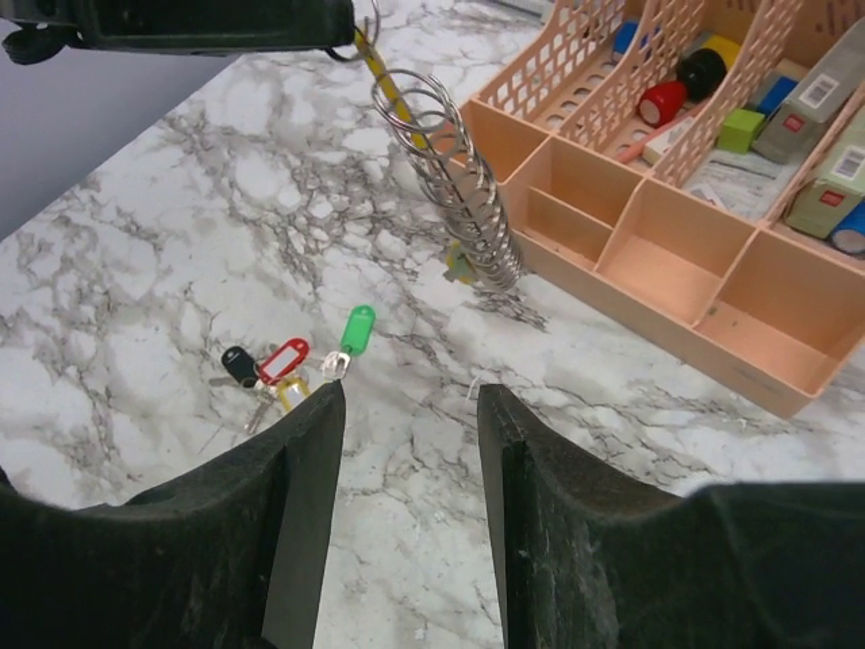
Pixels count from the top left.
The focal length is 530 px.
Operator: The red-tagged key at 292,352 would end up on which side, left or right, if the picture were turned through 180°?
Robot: right
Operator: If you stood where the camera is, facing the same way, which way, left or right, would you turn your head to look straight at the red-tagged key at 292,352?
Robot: left
